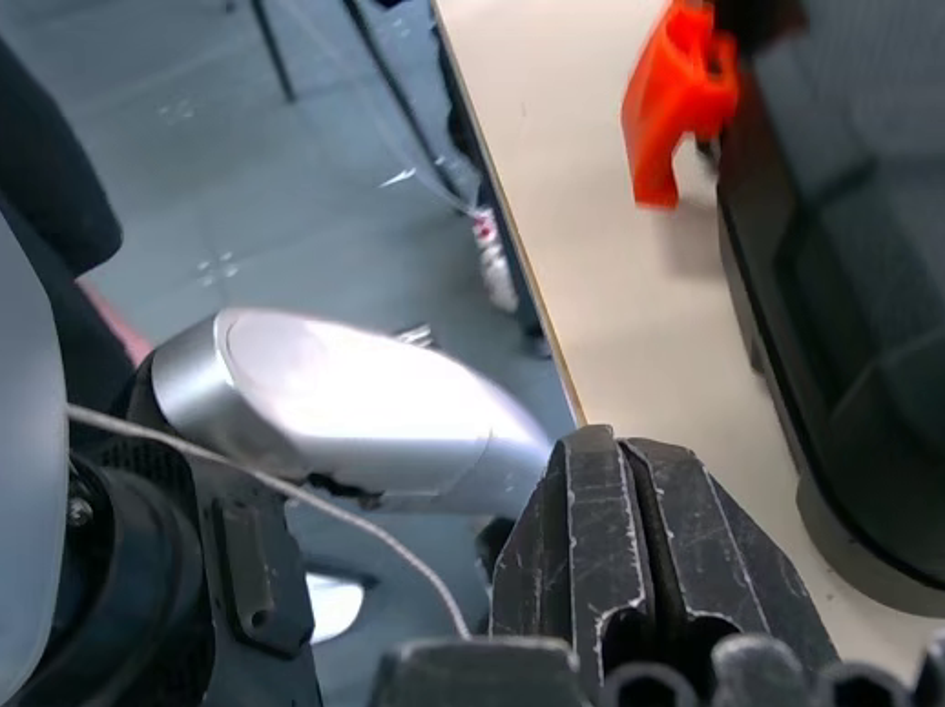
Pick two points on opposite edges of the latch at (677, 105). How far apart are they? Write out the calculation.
True span ≈ 2.5 cm
Opposite edges: (628, 86), (724, 125)
Apparent span = √((724 - 628)² + (125 - 86)²) = 104 px
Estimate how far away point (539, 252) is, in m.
0.206
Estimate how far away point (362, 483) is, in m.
0.387
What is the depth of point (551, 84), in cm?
23.9
